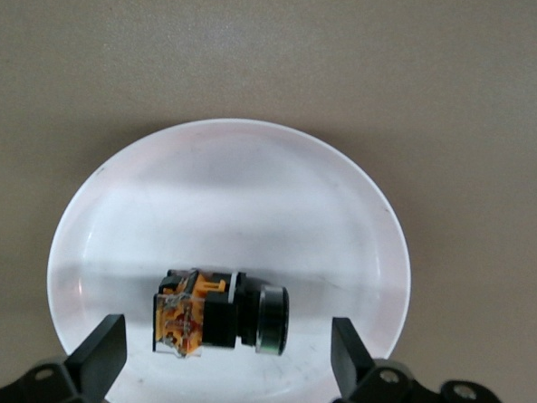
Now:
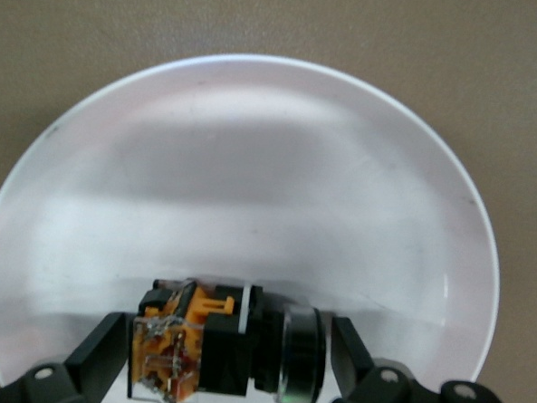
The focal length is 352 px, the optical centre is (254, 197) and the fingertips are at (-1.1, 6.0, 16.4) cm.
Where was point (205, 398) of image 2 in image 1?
[206, 350]
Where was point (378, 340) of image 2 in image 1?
[333, 308]
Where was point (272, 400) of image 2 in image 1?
[253, 351]
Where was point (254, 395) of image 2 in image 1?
[240, 347]
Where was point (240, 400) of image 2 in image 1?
[230, 351]
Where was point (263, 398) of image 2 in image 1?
[247, 349]
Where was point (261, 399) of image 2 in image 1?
[245, 351]
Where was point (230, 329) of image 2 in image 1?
[222, 301]
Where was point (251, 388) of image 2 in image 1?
[238, 343]
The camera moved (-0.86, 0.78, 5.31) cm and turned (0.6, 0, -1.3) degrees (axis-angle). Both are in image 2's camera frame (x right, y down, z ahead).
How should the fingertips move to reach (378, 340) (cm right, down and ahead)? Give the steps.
In image 1: (333, 308)
Lens distortion: small
Corrected for the turn = (333, 308) rotated by (-0.6, 0, 1.3) degrees = (331, 314)
Parallax in x = 331 − 378 = -47 px
Pixels from centre = 331 − 254 = 77 px
Depth = (focal length × move right − pixels from centre × move ahead) / parallax = (352 × (-0.86) − 77 × 5.31) / (-47) = (-302.72 − 408.87) / (-47) = -711.59 / (-47) = 15.1 cm
Right of the camera = (x − centre x) × depth / focal length = (378 − 254) × 15.1 / 352 = 5.3 cm
Down from the camera = (y − centre y) × depth / focal length = (340 − 197) × 15.1 / 352 = 6.1 cm
From the fingertips = (right, down, depth) − fingertips = (5.3, 6.1, 15.1) − (-1.1, 6.0, 16.4) = (6.4, 0.1, -1.3) cm
Is that point where the fingertips would close? no
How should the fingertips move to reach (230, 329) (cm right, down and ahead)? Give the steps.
In image 1: (222, 301)
Lens distortion: small
Corrected for the turn = (222, 301) rotated by (-0.6, 0, 1.3) degrees = (219, 304)
Parallax in y = 304 − 329 = -25 px
Pixels from centre = 304 − 197 = 107 px
Depth = (focal length × move down − pixels from centre × move ahead) / parallax = (352 × 0.78 − 107 × 5.31) / (-25) = (274.56 − 568.17) / (-25) = -293.61 / (-25) = 11.7 cm
Right of the camera = (x − centre x) × depth / focal length = (230 − 254) × 11.7 / 352 = -0.8 cm
Down from the camera = (y − centre y) × depth / focal length = (329 − 197) × 11.7 / 352 = 4.4 cm
From the fingertips = (right, down, depth) − fingertips = (-0.8, 4.4, 11.7) − (-1.1, 6.0, 16.4) = (0.3, -1.6, -4.7) cm
Is that point where the fingertips would close? no
